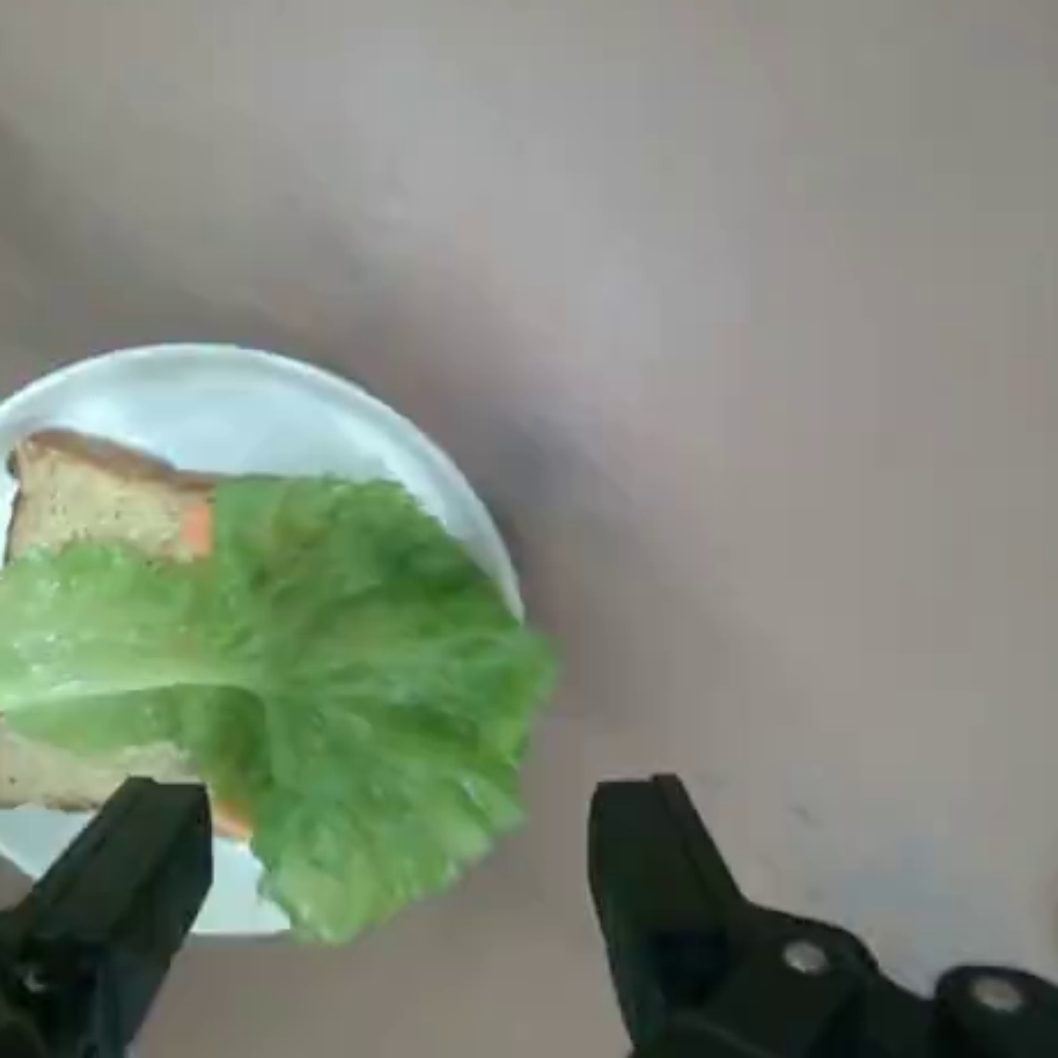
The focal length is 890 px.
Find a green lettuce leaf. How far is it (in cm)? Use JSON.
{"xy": [297, 670], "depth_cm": 23.9}
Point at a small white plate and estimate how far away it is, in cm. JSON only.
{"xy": [182, 378], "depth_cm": 24.7}
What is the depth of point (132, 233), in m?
0.252
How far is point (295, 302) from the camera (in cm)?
25.7
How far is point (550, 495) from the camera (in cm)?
27.2
